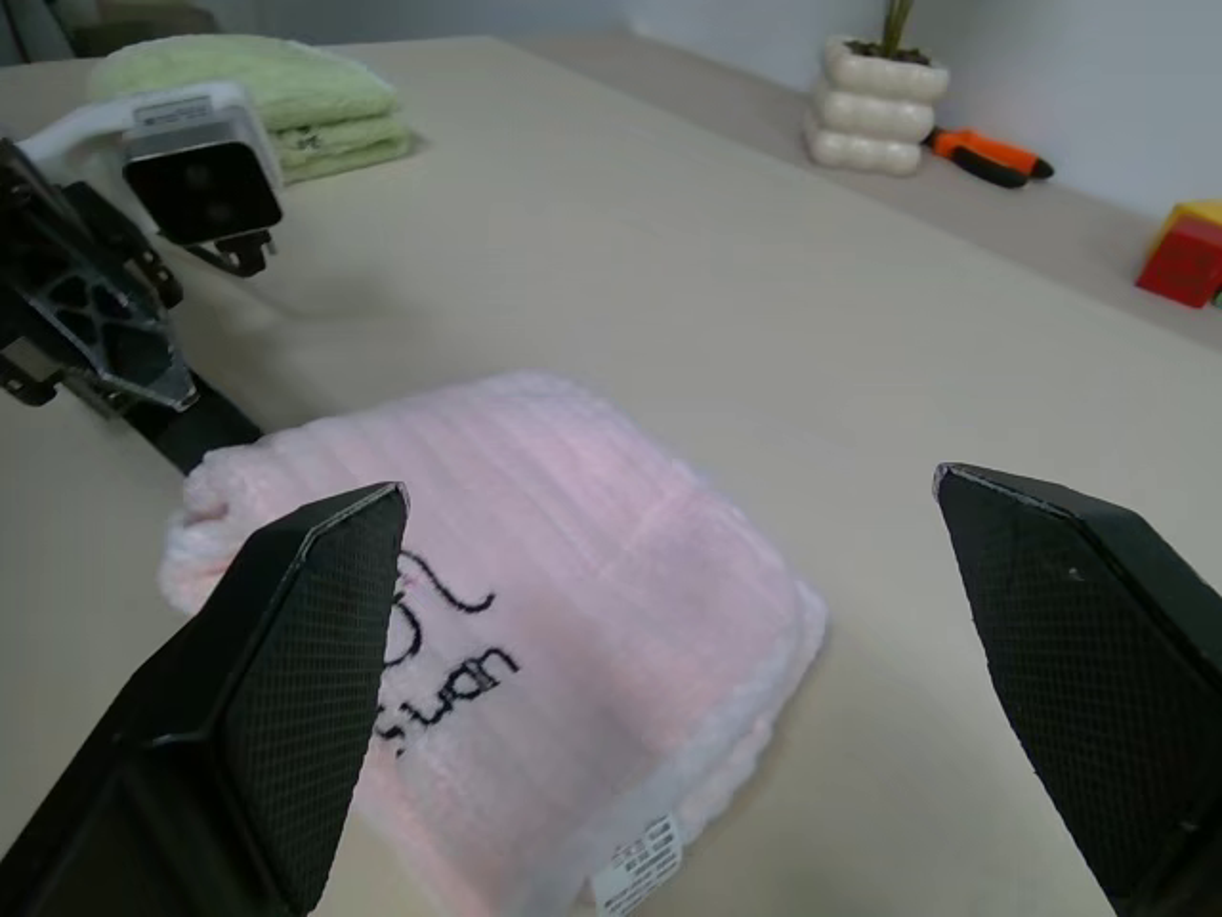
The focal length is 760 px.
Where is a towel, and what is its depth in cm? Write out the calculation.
Position in the image: (552, 554)
Endpoints: (332, 416), (699, 833)
Span in the image = sqrt((699 - 332)^2 + (833 - 416)^2) = 555 px
Physical span ≈ 16.0 cm
Distance = focal length * physical span / span in the image = 760 * 16.0 / 555 = 21.9 cm
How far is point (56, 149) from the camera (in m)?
0.233
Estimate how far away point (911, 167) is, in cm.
61.2
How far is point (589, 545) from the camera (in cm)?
22.4
